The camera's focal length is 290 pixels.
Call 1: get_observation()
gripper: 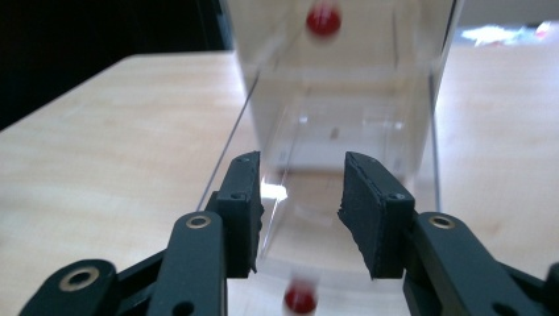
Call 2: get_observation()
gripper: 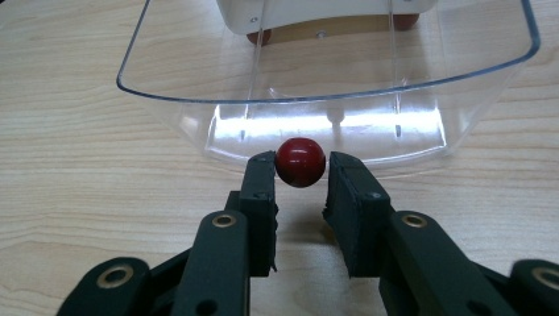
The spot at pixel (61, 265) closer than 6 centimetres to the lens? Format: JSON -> {"result": false}
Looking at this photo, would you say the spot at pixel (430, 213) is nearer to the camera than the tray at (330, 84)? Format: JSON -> {"result": true}
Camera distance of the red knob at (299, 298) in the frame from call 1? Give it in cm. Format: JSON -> {"result_cm": 17.3}
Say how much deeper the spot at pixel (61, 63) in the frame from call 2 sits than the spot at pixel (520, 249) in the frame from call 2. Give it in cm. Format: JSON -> {"result_cm": 16.2}
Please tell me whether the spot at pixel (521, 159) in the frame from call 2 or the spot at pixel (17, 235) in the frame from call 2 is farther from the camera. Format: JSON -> {"result": "spot at pixel (17, 235) in the frame from call 2"}
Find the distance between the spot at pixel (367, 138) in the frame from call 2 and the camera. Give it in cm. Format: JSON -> {"result_cm": 13.6}
